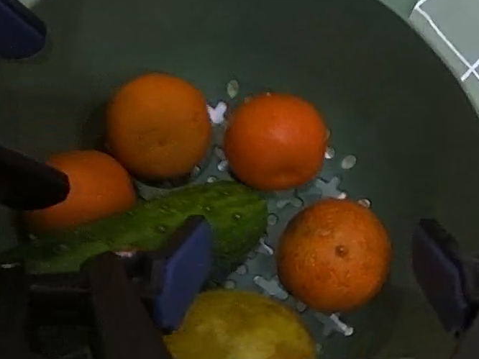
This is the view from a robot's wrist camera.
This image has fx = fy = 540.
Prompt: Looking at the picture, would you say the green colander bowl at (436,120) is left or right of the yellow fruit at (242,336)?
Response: right

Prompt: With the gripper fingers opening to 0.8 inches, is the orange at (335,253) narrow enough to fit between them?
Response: Nope.

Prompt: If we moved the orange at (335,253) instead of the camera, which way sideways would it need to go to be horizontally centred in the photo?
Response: left

